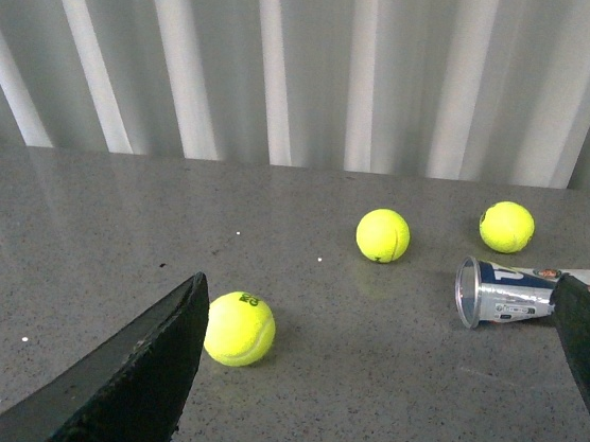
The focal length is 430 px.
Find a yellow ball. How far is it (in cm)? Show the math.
Pixel: (241, 326)
Opposite edges: (234, 365), (246, 292)
Apparent span = sqrt((246 - 234)^2 + (365 - 292)^2) = 74 px
Physical span ≈ 6.4 cm
Depth = focal length * physical span / apparent span = 430 * 6.4 / 74 = 37.2 cm
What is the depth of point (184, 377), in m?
0.09
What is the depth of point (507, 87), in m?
0.67
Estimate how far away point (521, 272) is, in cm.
43.6
